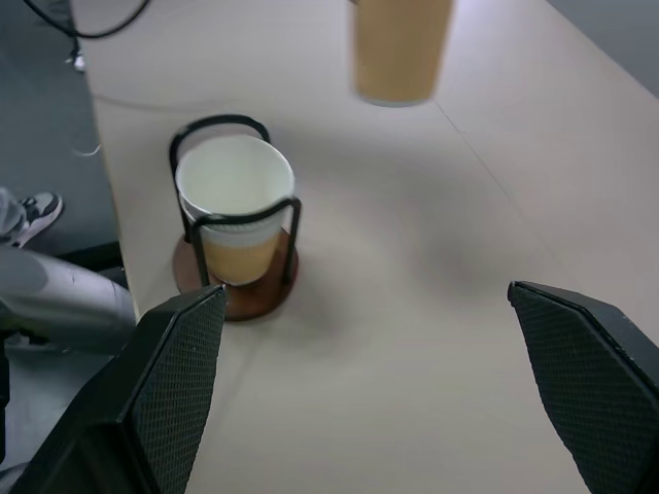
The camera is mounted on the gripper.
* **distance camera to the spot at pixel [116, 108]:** 16.5in.
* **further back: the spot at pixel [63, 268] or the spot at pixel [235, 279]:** The spot at pixel [63, 268].
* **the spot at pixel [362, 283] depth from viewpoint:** 14.2in.
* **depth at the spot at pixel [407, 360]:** 13.1in.
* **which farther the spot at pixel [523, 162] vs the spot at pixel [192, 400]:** The spot at pixel [523, 162].
